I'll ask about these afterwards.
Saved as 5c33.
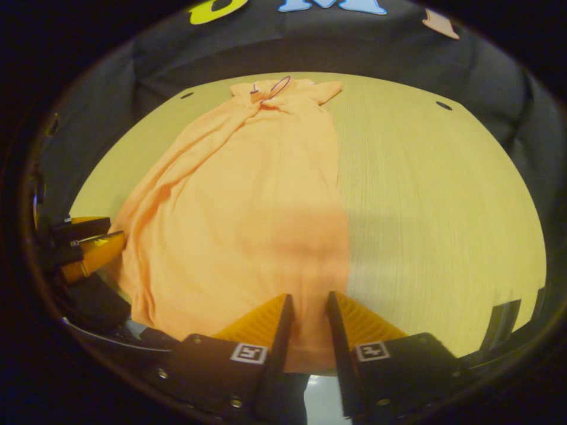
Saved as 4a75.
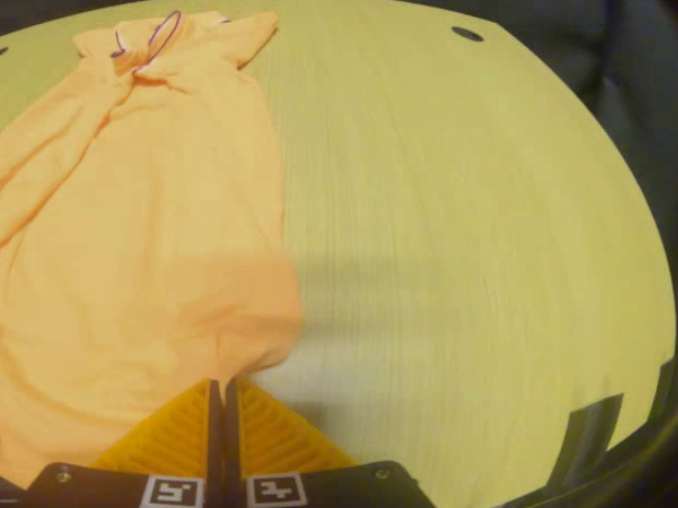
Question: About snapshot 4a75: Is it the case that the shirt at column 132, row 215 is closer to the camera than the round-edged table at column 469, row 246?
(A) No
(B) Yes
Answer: (B)

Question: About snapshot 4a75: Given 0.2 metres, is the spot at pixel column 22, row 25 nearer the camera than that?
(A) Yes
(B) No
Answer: (B)

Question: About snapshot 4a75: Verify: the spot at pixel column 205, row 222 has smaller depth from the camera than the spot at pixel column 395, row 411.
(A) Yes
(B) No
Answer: (B)

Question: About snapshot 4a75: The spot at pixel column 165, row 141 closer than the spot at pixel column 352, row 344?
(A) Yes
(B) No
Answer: (B)

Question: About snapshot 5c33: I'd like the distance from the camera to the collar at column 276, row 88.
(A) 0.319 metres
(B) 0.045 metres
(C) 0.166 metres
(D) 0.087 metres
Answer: (A)

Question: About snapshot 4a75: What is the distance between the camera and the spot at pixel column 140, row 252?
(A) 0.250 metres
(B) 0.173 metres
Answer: (B)

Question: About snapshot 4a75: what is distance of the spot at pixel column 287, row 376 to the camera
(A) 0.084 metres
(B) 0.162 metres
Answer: (B)

